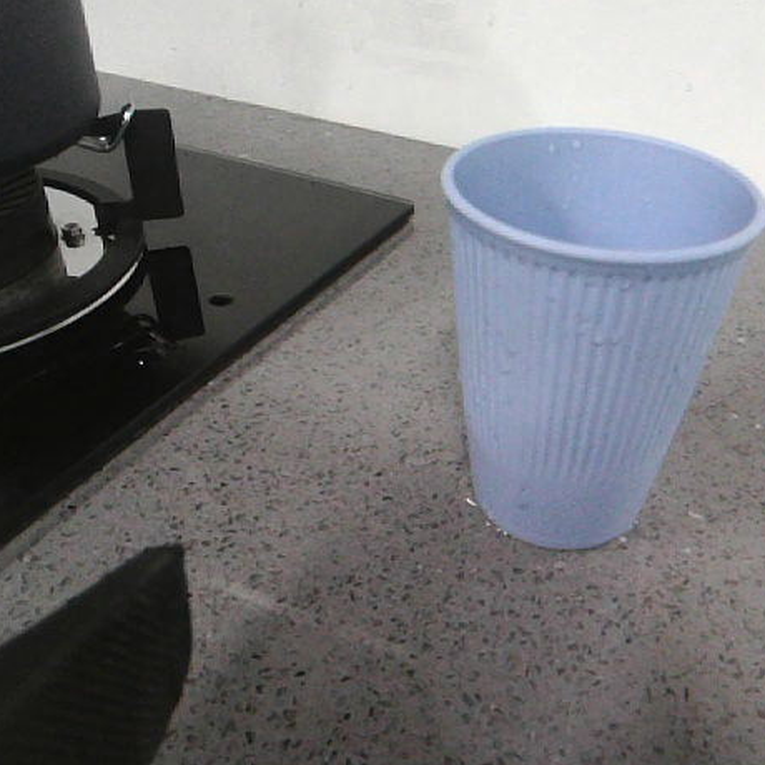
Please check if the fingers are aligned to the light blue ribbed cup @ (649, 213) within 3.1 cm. No
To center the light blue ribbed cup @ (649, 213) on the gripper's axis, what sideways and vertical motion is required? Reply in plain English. It's 4.2 cm right and 3.4 cm up in the gripper's frame.
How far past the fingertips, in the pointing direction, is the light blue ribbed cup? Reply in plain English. Roughly 13.0 cm ahead of the tips.
